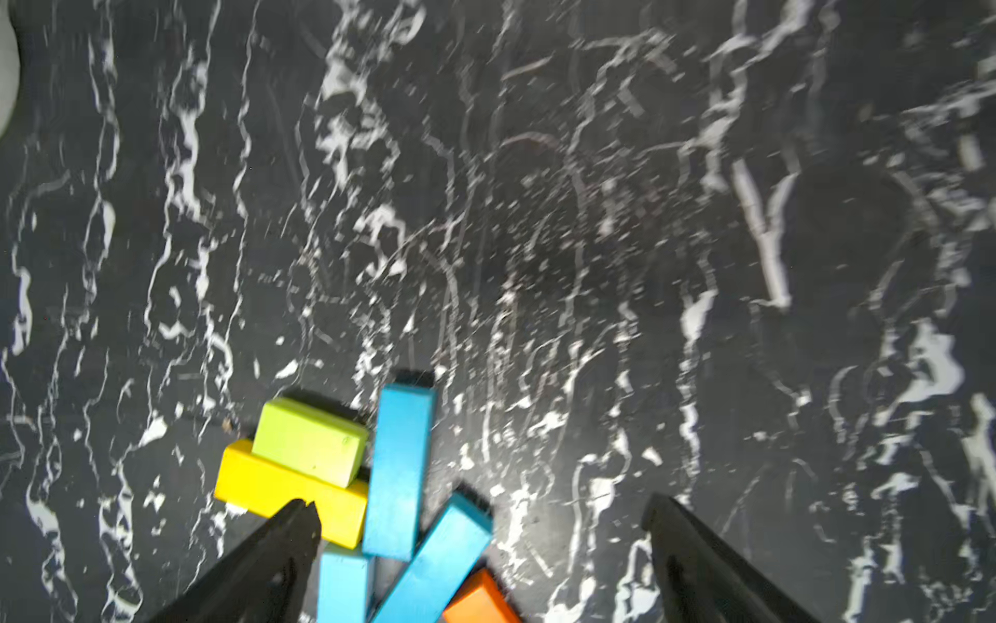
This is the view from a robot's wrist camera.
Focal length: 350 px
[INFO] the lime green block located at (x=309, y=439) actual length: 6.2 centimeters
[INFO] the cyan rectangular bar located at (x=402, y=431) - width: 3.1 centimeters
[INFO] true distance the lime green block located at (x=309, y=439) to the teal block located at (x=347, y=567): 7.2 centimeters
